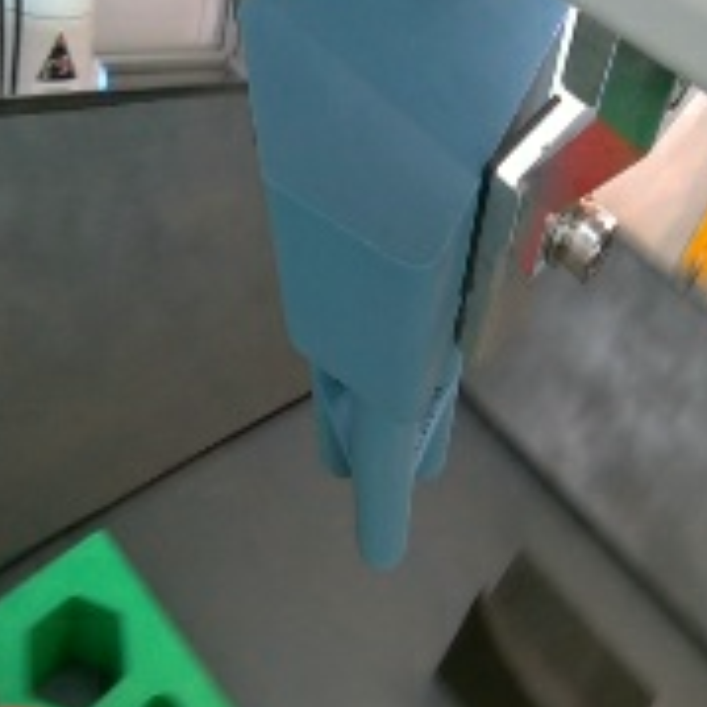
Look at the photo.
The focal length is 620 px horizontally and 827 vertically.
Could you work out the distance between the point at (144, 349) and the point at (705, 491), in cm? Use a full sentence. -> Measured point to point, the point at (144, 349) and the point at (705, 491) are 50.0 centimeters apart.
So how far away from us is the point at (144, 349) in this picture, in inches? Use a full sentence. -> Relative to the camera, the point at (144, 349) sits at a depth of 17.8 inches.
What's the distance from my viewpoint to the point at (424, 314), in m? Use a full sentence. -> Along the camera's viewing axis, the point at (424, 314) is 0.111 meters out.
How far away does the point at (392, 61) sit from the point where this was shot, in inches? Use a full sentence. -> From the lens, the point at (392, 61) is about 4.9 inches away.
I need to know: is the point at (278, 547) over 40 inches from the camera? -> no
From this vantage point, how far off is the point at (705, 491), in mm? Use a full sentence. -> The camera is separated from the point at (705, 491) by 570 millimeters.
